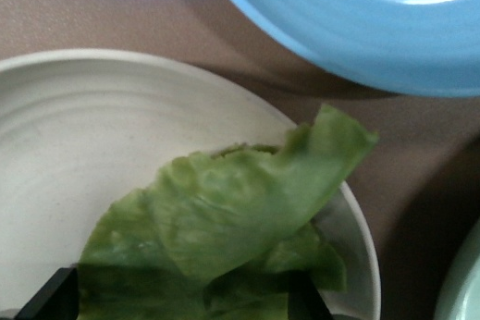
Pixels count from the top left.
How much space is there between your fingertips and the beige plate at column 9, row 186? Give it in inches. Round it.
3 inches
Which way should I jog the tool to line it up with the green lettuce leaf at column 213, row 232, left or right?
Right
What 3D move, in the hand's own frame, puts the fingertips on the blue plate at column 370, row 0? Give it in inches. Round it.
3 inches to the right, 5 inches up, 1 inch back
For the hand to aim right at the green lettuce leaf at column 213, row 232, up or down according to its camera?
Up
